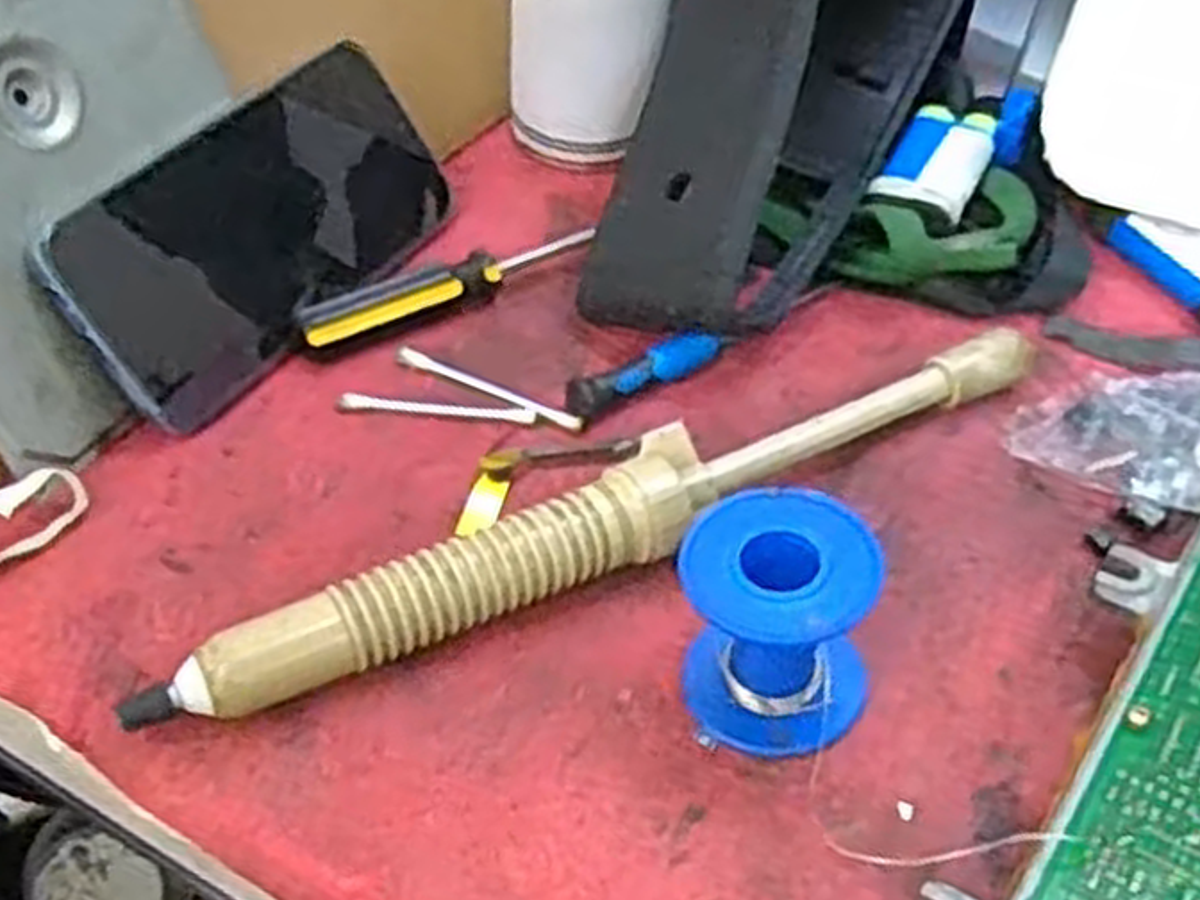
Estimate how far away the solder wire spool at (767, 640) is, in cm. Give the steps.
Opposite edges: (779, 487), (779, 760)
True size ≈ 7.8 cm
Size in pixels = 760 - 487 = 273 px
Focal length ≈ 1340 px
Depth = focal length · true size / size in pixels = 1340 · 7.8 / 273 = 38.3 cm
